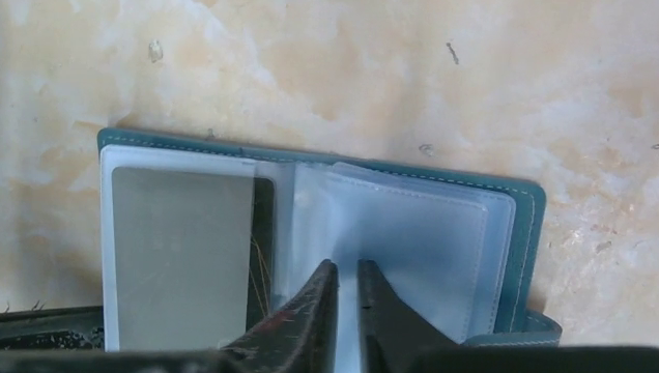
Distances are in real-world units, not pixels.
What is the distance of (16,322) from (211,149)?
8.9 centimetres

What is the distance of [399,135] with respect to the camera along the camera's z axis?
0.148 m

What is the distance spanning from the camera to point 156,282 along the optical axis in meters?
0.157

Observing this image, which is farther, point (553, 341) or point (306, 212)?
point (306, 212)

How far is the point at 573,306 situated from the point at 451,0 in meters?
0.105

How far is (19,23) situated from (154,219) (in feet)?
0.330

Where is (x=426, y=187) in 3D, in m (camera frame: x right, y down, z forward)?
(0.031, 0.000, 0.143)

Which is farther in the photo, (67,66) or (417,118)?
(67,66)

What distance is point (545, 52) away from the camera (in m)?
0.132

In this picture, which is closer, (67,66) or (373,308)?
(373,308)

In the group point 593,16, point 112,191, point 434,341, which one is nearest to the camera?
point 434,341

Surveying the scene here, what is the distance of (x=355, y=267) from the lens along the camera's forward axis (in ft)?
0.506

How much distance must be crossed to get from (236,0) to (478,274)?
12.2 centimetres

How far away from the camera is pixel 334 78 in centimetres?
15.1

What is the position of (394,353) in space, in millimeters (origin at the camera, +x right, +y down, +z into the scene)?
(11, 27, 72)

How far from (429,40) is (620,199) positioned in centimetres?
7.7

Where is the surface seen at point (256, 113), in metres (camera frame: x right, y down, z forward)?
(-0.025, -0.025, 0.161)

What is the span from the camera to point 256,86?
15.9 centimetres

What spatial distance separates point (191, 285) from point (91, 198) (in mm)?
63

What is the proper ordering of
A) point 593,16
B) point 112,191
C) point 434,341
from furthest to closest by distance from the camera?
point 112,191 → point 593,16 → point 434,341

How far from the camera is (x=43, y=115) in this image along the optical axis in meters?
0.186

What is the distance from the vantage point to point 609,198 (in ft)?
0.433

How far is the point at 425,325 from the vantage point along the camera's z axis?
8.8 cm
